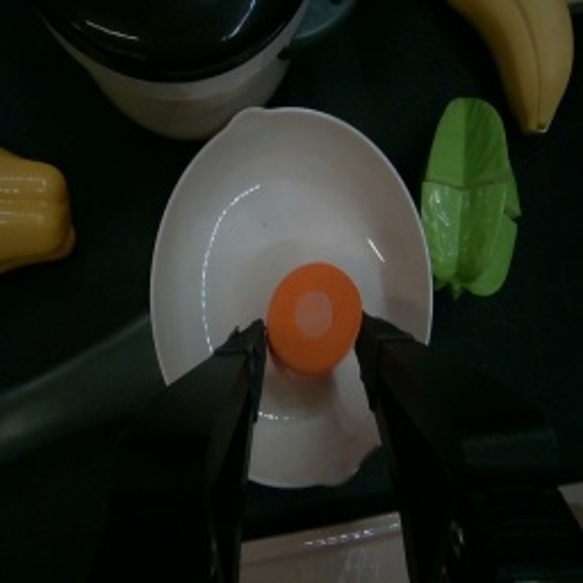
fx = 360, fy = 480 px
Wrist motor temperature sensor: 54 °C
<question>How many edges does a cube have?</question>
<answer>Twelve</answer>
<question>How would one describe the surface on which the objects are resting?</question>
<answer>A dark, nearly black surface</answer>
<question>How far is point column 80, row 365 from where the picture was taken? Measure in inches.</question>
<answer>6.0 inches</answer>
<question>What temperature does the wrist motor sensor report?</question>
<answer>54 °C</answer>
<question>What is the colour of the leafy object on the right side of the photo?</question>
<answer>Bright green</answer>
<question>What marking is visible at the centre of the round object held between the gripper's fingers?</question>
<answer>A paler round spot</answer>
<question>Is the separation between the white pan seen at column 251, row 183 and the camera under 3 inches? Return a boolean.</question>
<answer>false</answer>
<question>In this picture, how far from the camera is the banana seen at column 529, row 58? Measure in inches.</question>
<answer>6.0 inches</answer>
